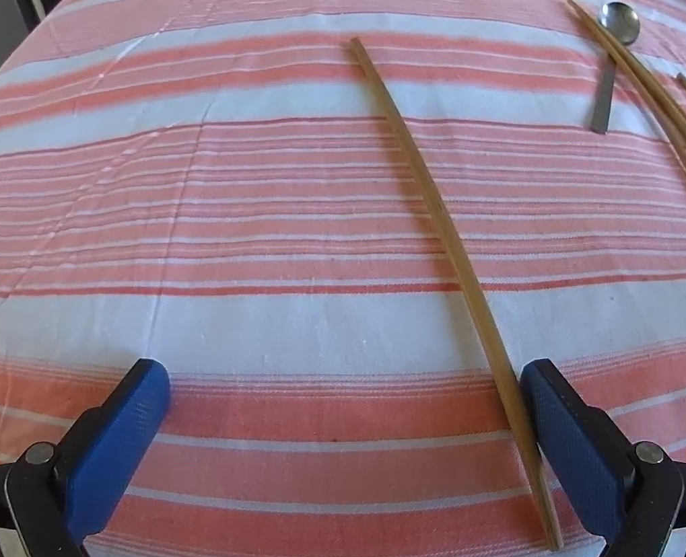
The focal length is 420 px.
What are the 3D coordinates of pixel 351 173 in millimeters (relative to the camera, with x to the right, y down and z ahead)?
(3, -39, 149)

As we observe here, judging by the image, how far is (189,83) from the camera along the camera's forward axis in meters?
0.183

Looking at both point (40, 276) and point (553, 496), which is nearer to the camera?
point (553, 496)

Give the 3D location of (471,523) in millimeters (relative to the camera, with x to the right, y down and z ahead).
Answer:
(33, 64, 90)

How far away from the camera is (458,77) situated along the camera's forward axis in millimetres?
182

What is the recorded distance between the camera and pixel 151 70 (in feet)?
0.629

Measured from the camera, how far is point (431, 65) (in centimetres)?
18.7

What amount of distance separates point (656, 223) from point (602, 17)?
0.201 metres

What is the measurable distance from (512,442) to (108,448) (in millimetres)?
100

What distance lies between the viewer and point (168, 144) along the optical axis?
0.159 m

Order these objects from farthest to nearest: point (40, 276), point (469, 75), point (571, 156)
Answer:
1. point (469, 75)
2. point (571, 156)
3. point (40, 276)

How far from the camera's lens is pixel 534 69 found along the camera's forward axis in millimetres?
190

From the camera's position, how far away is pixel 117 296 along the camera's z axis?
0.406 ft

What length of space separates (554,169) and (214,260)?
13.6cm

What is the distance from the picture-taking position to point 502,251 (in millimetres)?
132

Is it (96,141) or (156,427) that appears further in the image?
(96,141)

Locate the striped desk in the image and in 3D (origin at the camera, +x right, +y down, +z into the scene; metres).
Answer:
[91, 178], at (-0.108, -0.041, 0.152)

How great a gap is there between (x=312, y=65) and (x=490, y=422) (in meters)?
0.175
